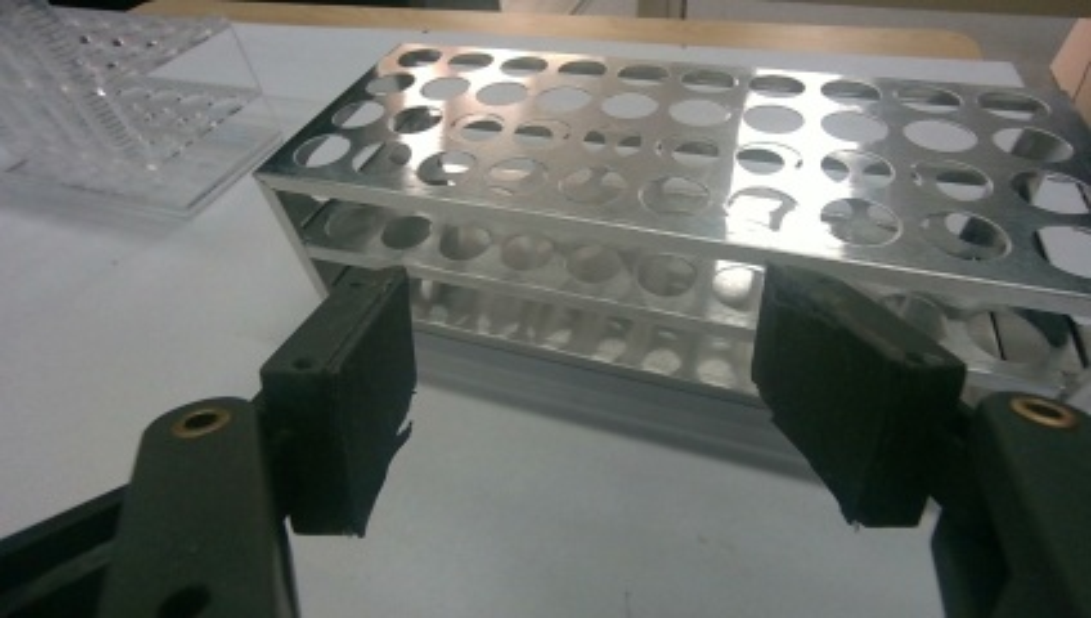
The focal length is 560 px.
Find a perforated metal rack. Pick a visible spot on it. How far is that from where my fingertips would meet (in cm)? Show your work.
Where the fingertips would meet: pixel (588, 352), depth ≈ 11.2 cm
Perforated metal rack: pixel (585, 189), depth ≈ 15.8 cm
Ahead = object depth - fingertip depth = 15.8 - 11.2 = 4.6 cm
Right of the fingertips ≈ 0.3 cm
Down from the fingertips ≈ -4.3 cm
Total distance = √(ahead² + right² + down²) = √(4.6² + 0.3² + (-4.3)²) = 6.3 cm
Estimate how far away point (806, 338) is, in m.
0.088
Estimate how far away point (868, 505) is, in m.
0.076
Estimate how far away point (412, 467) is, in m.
0.184
